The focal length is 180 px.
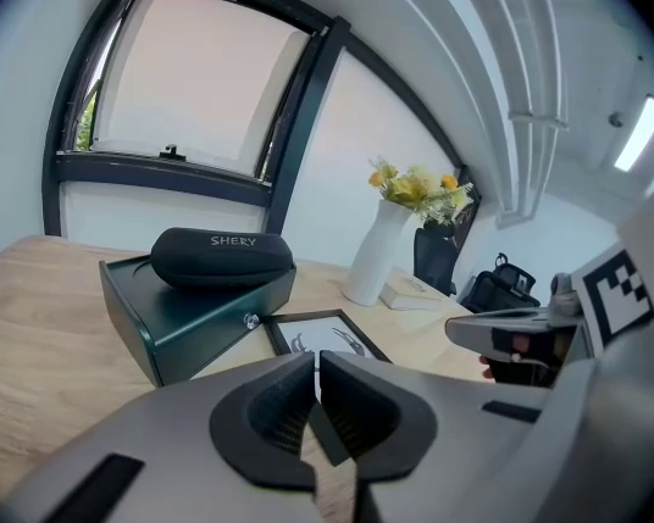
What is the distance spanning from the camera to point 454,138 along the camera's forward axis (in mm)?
1193

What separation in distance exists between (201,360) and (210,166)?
0.847 m

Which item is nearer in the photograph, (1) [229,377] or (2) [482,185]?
(1) [229,377]

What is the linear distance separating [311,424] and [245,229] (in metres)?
0.771

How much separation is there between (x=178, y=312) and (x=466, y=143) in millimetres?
1947

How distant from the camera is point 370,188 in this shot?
1.057 metres

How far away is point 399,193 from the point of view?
0.344m

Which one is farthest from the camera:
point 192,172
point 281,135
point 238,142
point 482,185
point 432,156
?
point 482,185

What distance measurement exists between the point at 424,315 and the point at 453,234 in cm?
104.3

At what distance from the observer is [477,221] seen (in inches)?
88.41

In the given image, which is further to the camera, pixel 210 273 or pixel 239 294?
pixel 239 294

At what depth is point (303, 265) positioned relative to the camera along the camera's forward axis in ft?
1.750

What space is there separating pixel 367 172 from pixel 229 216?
2.554 feet

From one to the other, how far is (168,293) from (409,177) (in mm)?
433

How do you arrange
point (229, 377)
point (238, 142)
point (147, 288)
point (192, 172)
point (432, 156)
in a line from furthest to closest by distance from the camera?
point (432, 156), point (238, 142), point (192, 172), point (147, 288), point (229, 377)

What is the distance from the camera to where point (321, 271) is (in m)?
0.533

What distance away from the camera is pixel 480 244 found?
2.235 m

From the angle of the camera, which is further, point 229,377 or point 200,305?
point 200,305

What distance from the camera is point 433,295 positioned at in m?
0.521

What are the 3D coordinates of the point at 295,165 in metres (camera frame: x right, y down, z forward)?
(-0.118, -0.377, 0.666)

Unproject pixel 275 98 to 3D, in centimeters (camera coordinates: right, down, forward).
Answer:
(-22.1, -73.1, 64.6)

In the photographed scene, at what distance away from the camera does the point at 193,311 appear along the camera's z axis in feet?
0.459

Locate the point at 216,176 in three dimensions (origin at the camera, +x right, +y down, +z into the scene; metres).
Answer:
(-0.400, -0.317, 0.577)
